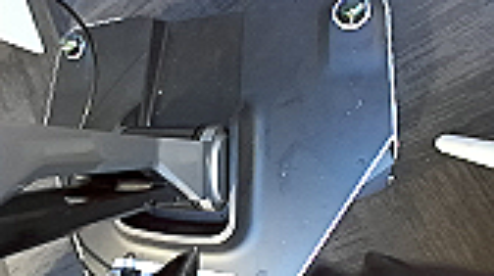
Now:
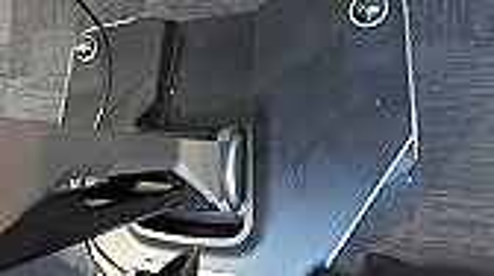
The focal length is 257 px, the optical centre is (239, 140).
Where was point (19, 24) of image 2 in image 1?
out of view
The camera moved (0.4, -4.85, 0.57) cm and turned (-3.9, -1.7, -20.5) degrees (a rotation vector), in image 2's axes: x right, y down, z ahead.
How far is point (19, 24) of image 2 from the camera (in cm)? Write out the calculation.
Match in image 1: out of view, so can't triangulate
Depth by eye ≈ 99.9 cm
